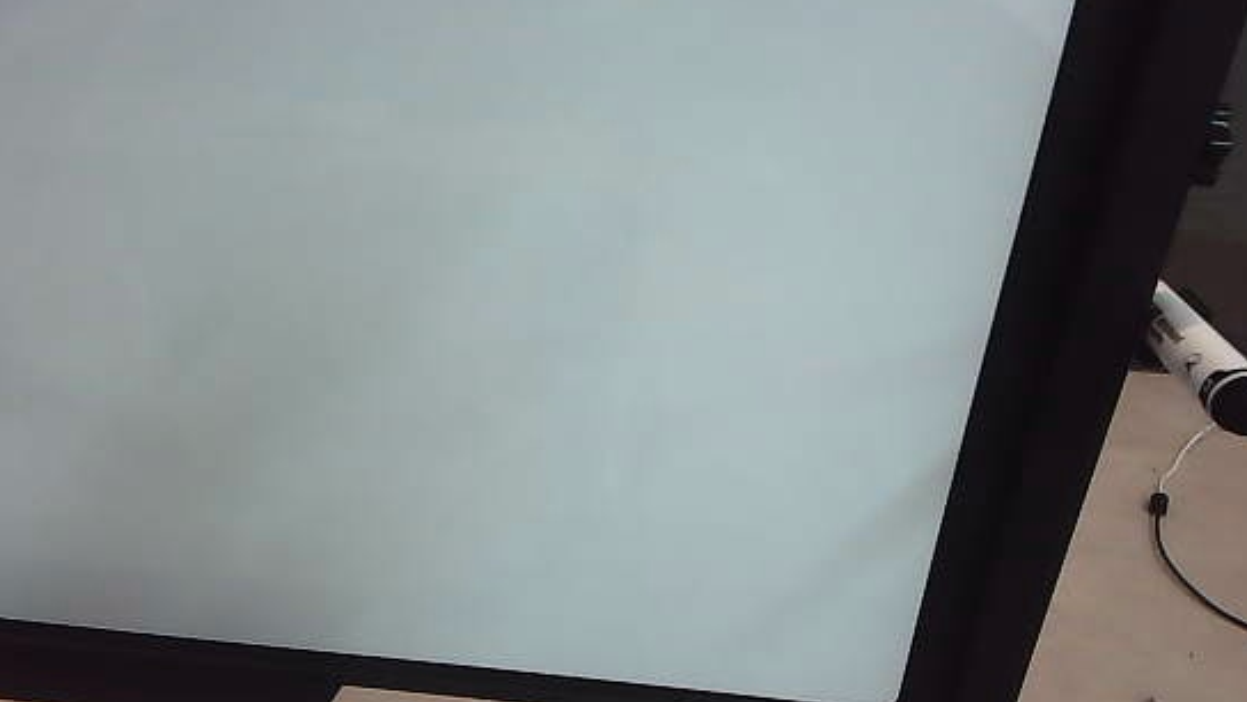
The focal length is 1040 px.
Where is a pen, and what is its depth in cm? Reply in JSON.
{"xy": [1209, 359], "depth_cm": 26.1}
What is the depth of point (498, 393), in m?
0.332
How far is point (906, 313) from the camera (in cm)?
30.7
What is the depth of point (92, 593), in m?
0.393
